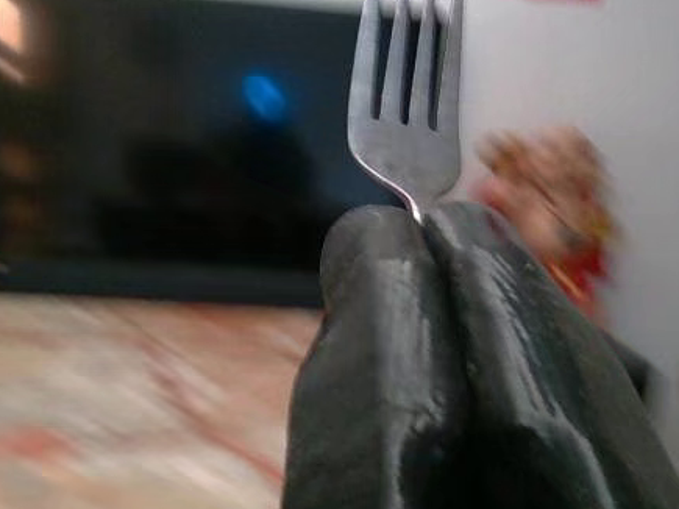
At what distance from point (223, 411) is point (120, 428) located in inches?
3.50

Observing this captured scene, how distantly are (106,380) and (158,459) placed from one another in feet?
0.566

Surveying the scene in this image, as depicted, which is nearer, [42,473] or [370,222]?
[370,222]

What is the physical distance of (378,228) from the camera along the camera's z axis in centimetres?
8.5

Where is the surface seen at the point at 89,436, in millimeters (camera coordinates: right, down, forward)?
(-195, 142, 493)

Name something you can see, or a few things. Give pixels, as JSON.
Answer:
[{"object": "dark screen", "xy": [141, 135]}]

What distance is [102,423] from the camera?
1.690 ft

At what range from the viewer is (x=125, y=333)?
790mm

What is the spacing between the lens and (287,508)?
2.52 inches

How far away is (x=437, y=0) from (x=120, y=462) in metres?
0.427

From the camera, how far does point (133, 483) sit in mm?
435

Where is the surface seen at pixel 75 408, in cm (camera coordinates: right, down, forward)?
(-22.5, 13.1, 54.0)

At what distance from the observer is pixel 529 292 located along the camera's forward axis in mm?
68

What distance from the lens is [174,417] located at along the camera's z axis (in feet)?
1.771

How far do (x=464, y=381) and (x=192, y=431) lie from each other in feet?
1.614

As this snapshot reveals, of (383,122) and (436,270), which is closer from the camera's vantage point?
(436,270)

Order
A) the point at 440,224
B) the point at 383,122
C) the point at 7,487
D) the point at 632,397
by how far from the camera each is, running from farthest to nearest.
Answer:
the point at 7,487 → the point at 383,122 → the point at 440,224 → the point at 632,397

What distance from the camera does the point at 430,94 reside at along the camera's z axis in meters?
0.119
